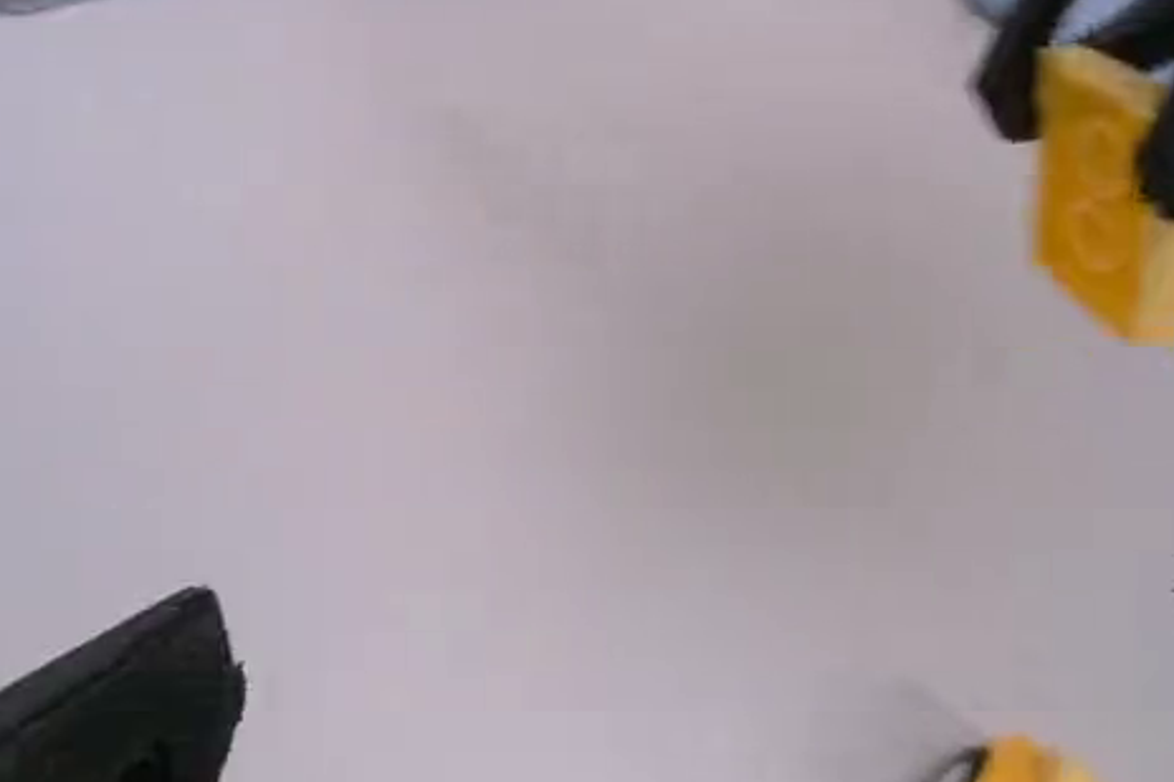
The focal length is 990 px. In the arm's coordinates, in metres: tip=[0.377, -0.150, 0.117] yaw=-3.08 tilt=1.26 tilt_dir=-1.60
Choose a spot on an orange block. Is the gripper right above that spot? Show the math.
Orange block: at (1152, 277)
Spot straight below the gripper: below the image
Gap right in the image ≈ 0.074 m
Gap up in the image ≈ 0.069 m
Image right, in the arm's axes = (cos(yaw), sin(yaw)) = (cos(-3.08), sin(-3.08)) = (-0.998, -0.062)
Image up, in the arm's axes = (-sin(yaw), cos(yaw)) = (0.062, -0.998)
Move = gap right · image right + gap up · image up = 0.074 · (-0.998, -0.062) + 0.069 · (0.062, -0.998) = (-0.070, -0.073) m
New position = tip + move = (0.377, -0.150) + (-0.070, -0.073) = (0.307, -0.223) m
Distance to move = √((-0.070)² + (-0.073)²) = 0.101 m
Lined up (within 0.02 m)? 0.101 ≥ 0.02, so no
